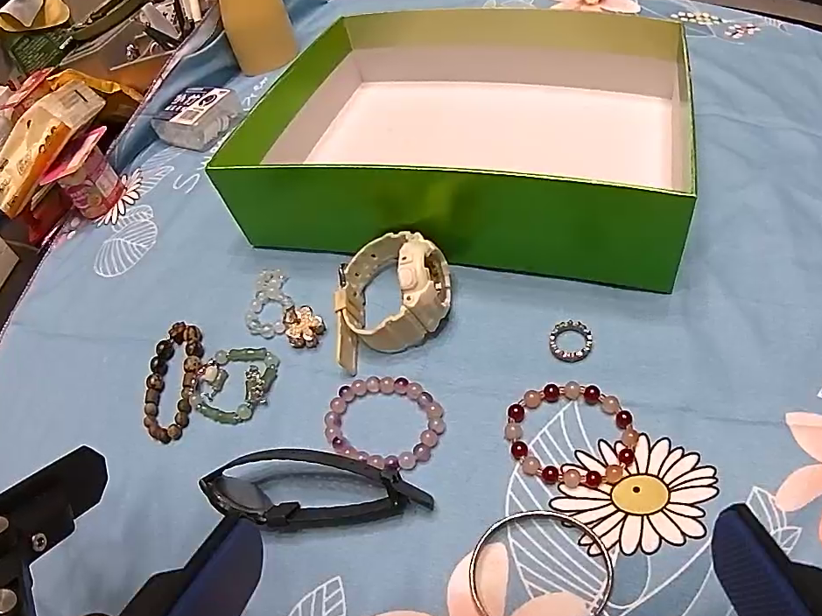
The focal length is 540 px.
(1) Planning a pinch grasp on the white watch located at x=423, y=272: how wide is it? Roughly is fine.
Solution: 0.07 m.
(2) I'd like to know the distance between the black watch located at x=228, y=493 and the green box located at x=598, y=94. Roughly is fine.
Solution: 0.38 m.
